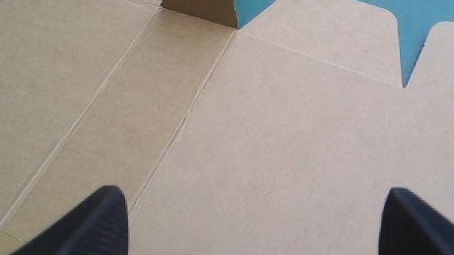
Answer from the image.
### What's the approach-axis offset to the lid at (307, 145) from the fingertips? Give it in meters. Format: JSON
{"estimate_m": 0.308}

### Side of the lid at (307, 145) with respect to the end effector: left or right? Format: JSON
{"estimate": "right"}

